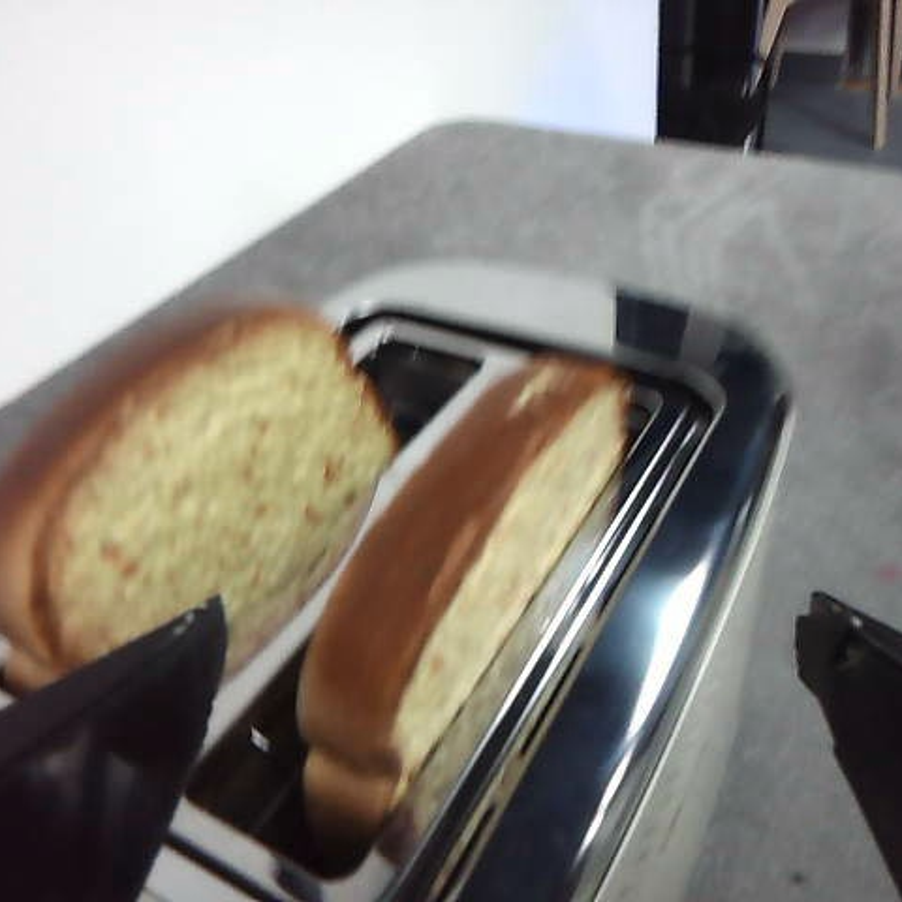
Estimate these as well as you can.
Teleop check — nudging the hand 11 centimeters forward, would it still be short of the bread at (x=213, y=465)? No.
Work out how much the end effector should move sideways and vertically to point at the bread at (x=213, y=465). Left: 6.8 centimeters, up: 0.2 centimeters.
